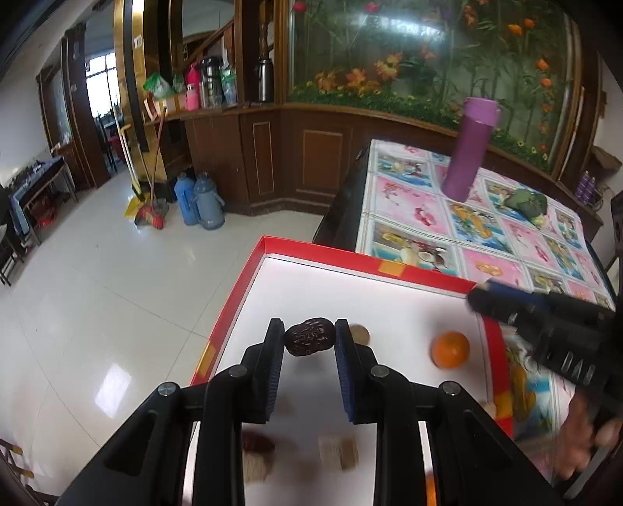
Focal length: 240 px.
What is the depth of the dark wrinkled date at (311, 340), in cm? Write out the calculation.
Real size ≈ 1.8 cm
Endpoints: (305, 320), (315, 353)
Size in the image = √((315 − 305)² + (353 − 320)²) = 34 px
Distance = focal length × real size ÷ size in the image = 240 × 1.8 ÷ 34 = 12.7 cm
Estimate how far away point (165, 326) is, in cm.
101.0
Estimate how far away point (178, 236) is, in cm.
146.5
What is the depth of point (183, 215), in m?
1.473
